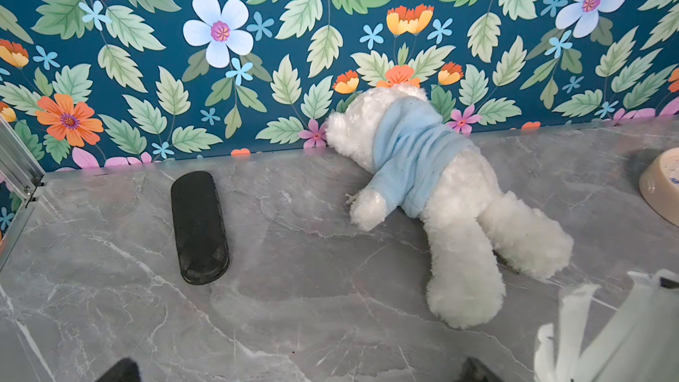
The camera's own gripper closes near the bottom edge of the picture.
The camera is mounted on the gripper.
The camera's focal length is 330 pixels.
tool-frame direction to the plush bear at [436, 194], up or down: down
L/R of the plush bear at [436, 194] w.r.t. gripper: right
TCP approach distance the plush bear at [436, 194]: 26 centimetres
